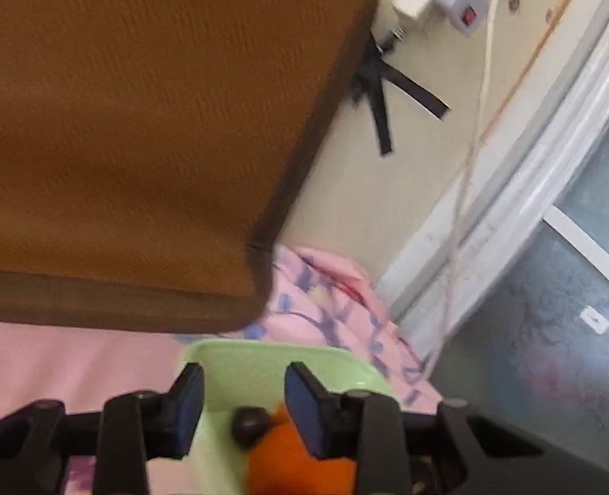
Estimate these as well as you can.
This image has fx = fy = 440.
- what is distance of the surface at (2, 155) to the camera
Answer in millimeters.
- Roughly 251 millimeters
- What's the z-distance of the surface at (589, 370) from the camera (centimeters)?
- Roughly 43.6 centimeters
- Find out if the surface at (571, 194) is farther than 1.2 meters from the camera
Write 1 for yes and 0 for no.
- 0
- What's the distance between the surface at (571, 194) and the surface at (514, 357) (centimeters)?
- Roughly 21.8 centimeters
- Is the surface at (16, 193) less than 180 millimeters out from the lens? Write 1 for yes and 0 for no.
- 0
